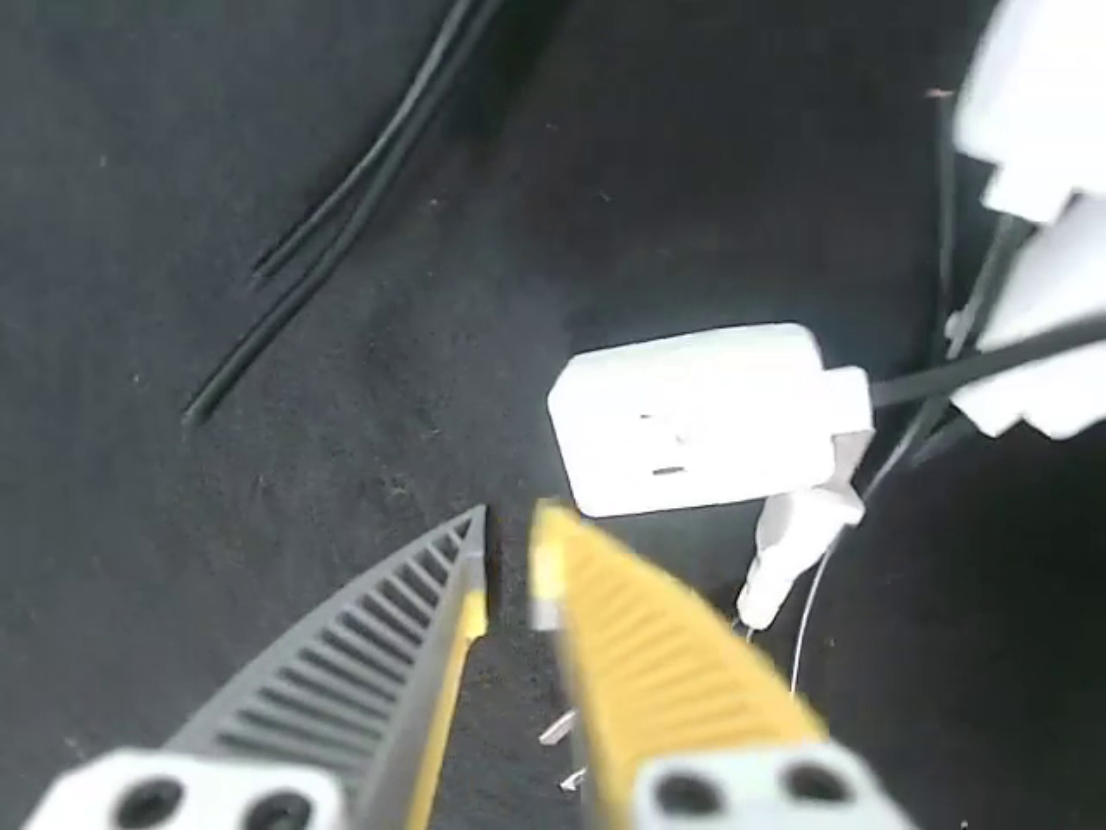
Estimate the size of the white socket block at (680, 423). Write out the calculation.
True size ≈ 5.5 cm
Edge pixels: (559, 446), (867, 390)
Size in pixels = sqrt((867 - 559)^2 + (446 - 390)^2) = 313 px
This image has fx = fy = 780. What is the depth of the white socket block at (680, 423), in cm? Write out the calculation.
Depth = focal length * true size / size in pixels = 780 * 5.5 / 313 = 13.7 cm
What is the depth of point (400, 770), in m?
0.084
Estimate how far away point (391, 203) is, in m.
0.147
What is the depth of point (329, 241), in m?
0.150
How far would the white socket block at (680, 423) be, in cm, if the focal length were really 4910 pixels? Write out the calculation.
Depth = focal length * true size / size in pixels = 4910 * 5.5 / 313 = 86.3 cm
